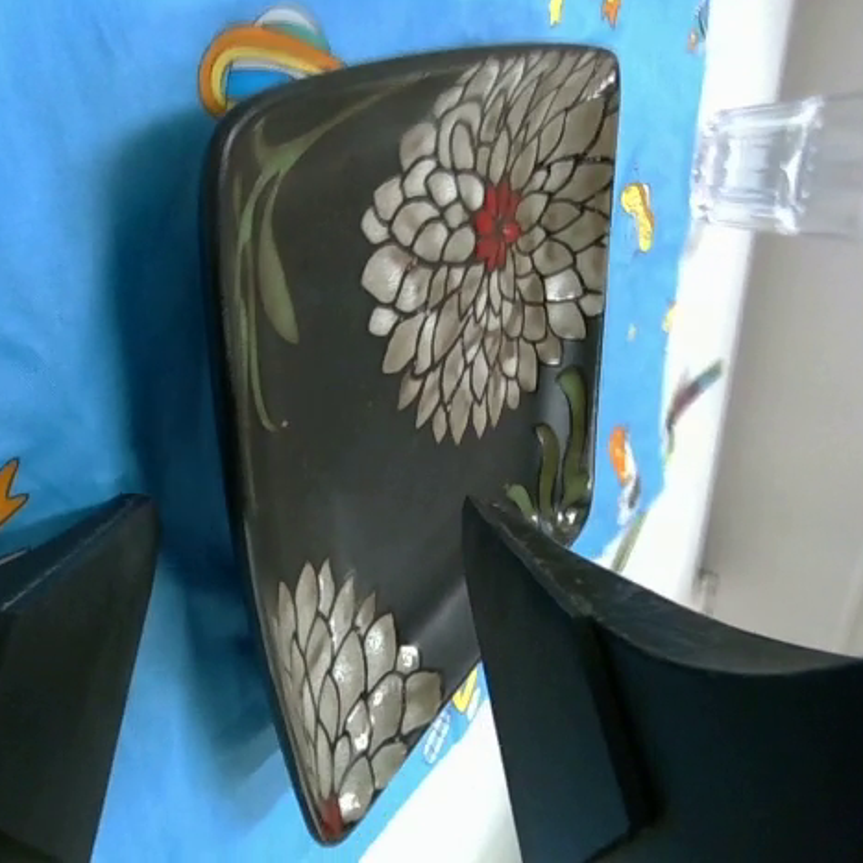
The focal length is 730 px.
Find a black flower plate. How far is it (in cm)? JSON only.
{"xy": [409, 211], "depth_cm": 19.2}
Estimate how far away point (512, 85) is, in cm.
20.0
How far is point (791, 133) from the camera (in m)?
0.392
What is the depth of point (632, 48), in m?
0.305
